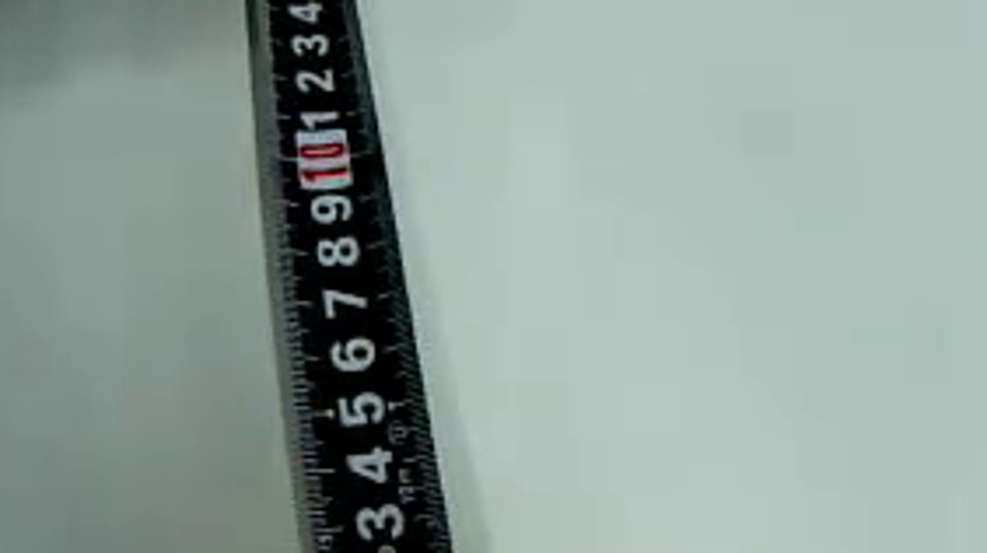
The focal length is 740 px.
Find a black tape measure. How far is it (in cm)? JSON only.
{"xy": [369, 474], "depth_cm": 11.4}
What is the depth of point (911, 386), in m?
0.14
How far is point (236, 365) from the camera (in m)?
0.15
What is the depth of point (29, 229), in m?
0.16
